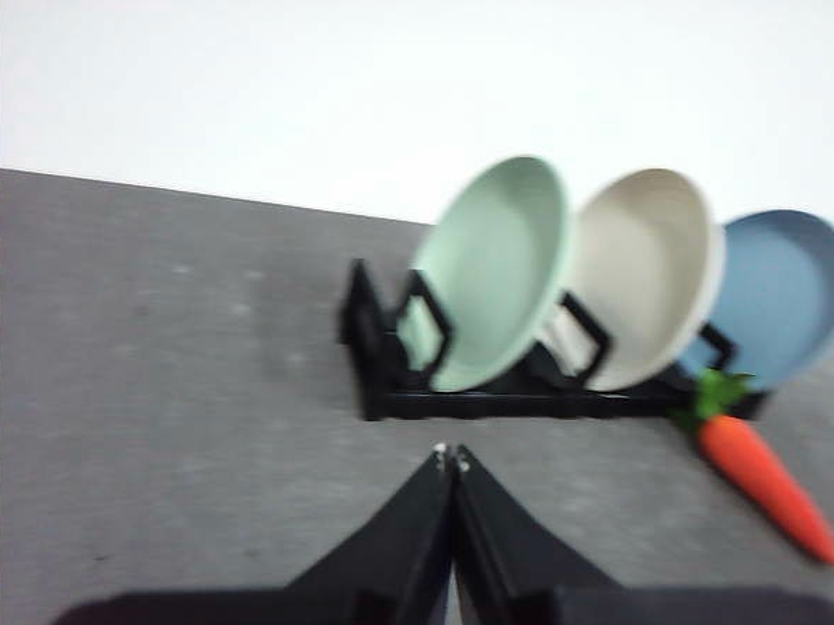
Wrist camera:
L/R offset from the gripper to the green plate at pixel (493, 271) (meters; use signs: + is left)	-0.037
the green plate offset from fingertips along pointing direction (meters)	0.423
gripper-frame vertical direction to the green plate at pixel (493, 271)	down
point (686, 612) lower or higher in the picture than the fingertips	lower
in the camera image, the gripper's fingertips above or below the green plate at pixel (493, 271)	below
